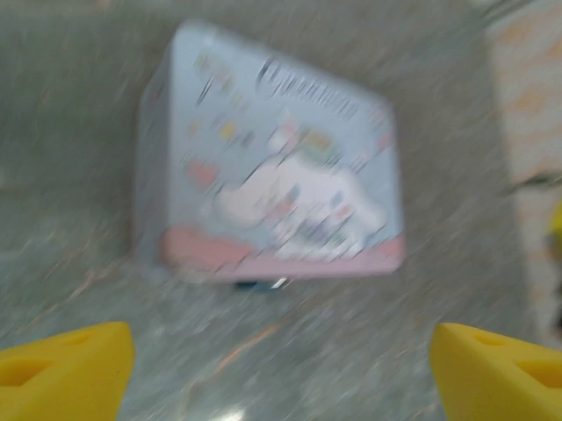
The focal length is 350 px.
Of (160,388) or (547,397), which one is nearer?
(547,397)

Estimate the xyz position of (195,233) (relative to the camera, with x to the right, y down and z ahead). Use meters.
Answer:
(-0.037, 0.010, 0.159)

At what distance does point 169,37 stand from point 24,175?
0.139 metres

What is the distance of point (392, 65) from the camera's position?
0.425 m

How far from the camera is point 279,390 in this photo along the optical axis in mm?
258

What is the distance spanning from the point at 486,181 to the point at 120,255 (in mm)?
543

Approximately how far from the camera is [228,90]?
18.2 cm

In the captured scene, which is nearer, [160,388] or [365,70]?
[160,388]

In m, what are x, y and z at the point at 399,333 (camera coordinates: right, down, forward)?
(0.127, 0.126, 0.353)

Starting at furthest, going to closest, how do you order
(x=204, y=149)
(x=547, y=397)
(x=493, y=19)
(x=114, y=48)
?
(x=493, y=19) → (x=114, y=48) → (x=204, y=149) → (x=547, y=397)

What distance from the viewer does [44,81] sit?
19.8 cm

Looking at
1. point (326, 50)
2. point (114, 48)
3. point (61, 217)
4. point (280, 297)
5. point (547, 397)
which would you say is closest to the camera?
point (547, 397)

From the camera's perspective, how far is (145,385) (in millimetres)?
205

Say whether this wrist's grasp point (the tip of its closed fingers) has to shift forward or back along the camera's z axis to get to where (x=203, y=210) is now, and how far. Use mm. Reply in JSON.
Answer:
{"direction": "forward", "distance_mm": 70}

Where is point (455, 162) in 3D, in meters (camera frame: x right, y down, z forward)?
(0.252, -0.069, 0.484)

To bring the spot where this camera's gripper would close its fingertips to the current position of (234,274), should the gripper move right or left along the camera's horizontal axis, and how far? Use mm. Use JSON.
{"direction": "left", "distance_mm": 22}

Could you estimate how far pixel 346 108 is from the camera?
23.7 centimetres

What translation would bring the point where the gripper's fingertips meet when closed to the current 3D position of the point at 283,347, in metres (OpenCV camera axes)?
(0.004, 0.071, 0.173)

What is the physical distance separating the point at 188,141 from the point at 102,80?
100mm

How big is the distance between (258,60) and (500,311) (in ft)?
1.667

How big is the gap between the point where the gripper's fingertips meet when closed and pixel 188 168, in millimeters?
98

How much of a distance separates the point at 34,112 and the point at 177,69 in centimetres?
9.3

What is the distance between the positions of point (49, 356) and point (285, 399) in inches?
8.90

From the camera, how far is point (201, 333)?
0.230 m

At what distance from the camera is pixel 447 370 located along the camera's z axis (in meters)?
0.086

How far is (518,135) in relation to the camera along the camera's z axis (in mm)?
649

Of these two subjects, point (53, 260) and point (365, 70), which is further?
point (365, 70)
